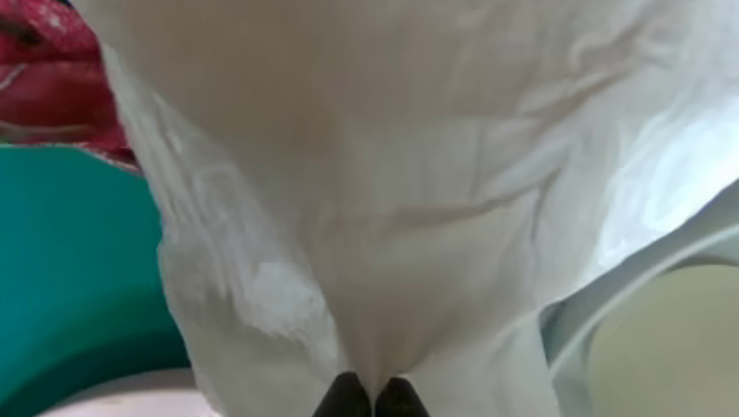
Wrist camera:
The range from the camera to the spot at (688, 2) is 133 mm.
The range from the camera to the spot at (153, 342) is 185 mm.
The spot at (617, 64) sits 137 mm from the camera.
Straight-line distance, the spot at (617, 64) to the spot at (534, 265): 47 mm.
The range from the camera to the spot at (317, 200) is 141 mm.
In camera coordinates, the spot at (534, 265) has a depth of 140 mm.
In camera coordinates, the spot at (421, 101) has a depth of 142 mm.
